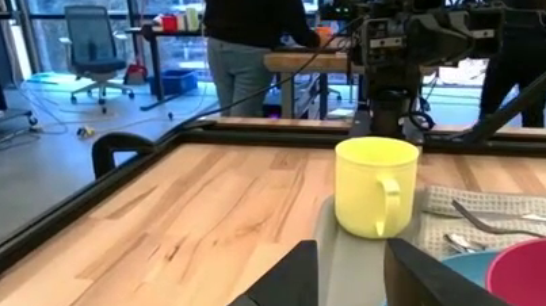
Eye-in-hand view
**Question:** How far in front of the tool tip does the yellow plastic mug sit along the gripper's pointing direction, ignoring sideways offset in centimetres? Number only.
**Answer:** 30.7

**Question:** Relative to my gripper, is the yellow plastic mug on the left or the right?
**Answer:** right

